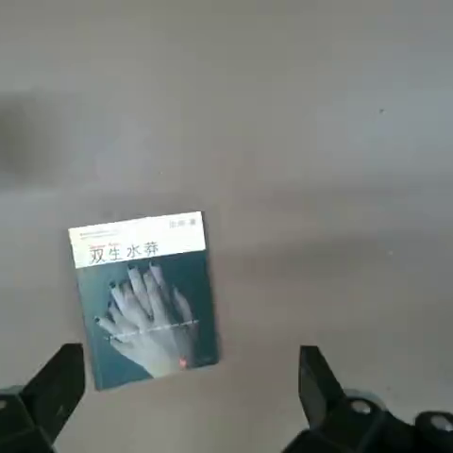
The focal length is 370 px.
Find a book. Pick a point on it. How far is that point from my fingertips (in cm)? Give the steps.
Where the fingertips would meet: pixel (193, 350), depth ~ 15.6 cm
Book: pixel (141, 268), depth ~ 46.7 cm
Forward = object depth - fingertip depth = 46.7 - 15.6 = 31.1 cm
Right of the fingertips ~ -8.3 cm
Down from the fingertips ~ -0.4 cm
Straight-line distance = sqrt(forward**2 + right**2 + down**2) = sqrt(31.1**2 + (-8.3)**2 + (-0.4)**2) = 32.2 cm
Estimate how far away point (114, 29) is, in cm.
43.7
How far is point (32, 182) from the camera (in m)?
0.46
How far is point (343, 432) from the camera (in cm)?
8.5
